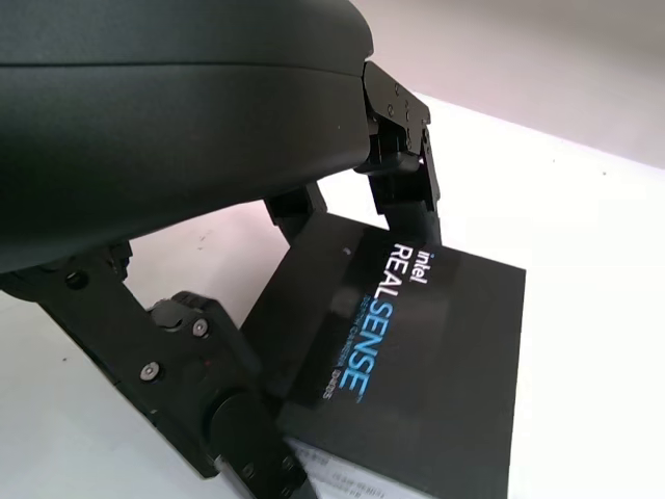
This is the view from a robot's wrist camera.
1. What is the distance between the camera and the surface at (661, 310)? No need to be exact. Spell it out.
Twenty-four centimetres.
2. Estimate depth: the surface at (557, 190). No need to be exact. Spell it out.
Thirty-two centimetres.
3. Is the surface at (565, 229) or is the surface at (563, 169) the farther one from the camera?
The surface at (563, 169).
4. What's the range from the camera to the surface at (552, 172)? No need to be exact. Spell it out.
Thirty-three centimetres.
